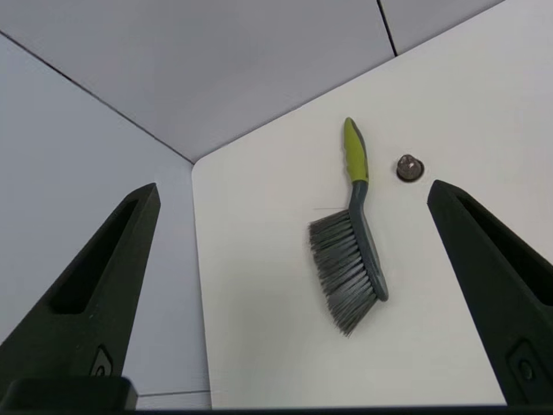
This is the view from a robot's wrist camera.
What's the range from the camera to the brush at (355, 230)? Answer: About 18.7 inches.
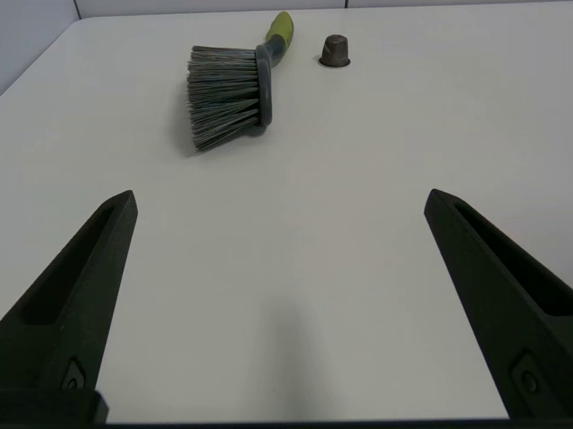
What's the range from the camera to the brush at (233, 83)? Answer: About 12.6 inches.
